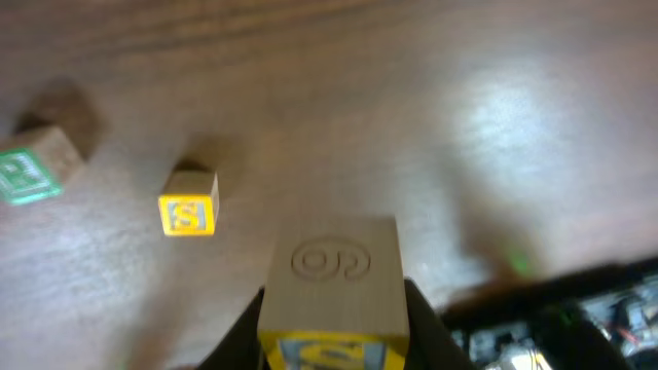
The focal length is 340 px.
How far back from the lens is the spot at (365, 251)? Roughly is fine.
8 centimetres
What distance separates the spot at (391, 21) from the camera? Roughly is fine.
20 centimetres
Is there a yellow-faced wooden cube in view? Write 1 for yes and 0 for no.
1
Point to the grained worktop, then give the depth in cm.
(432, 93), 23 centimetres
